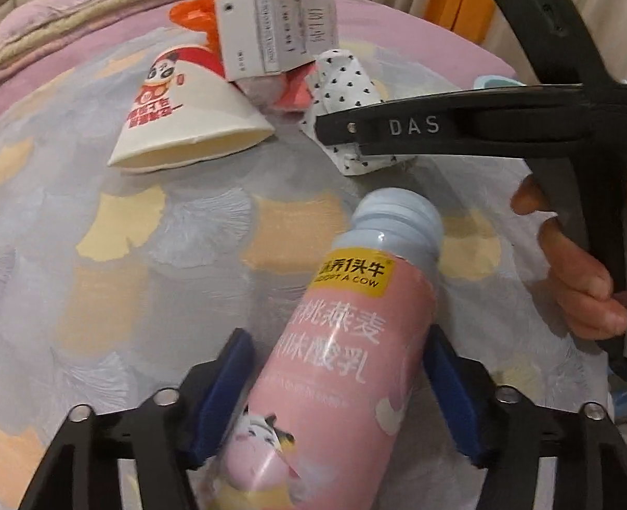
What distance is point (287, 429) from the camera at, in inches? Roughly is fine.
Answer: Close to 3 inches.
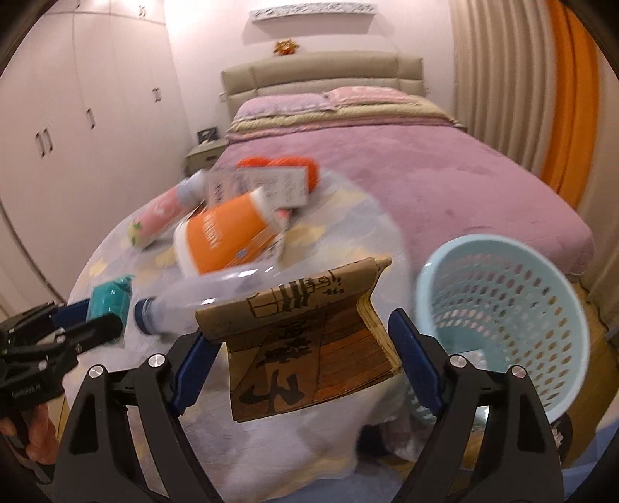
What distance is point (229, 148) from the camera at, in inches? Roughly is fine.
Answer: Close to 55 inches.
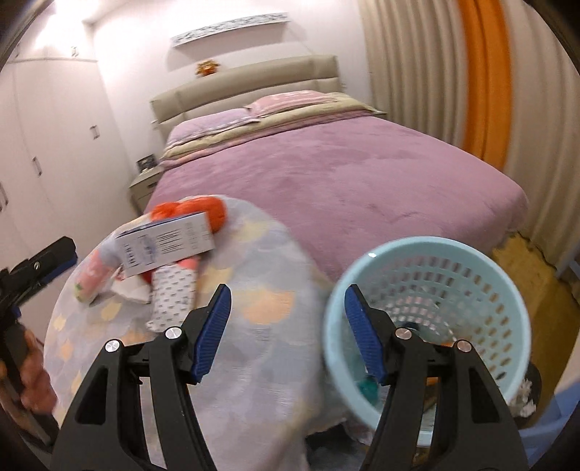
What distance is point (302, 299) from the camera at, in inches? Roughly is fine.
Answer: Close to 9 inches.
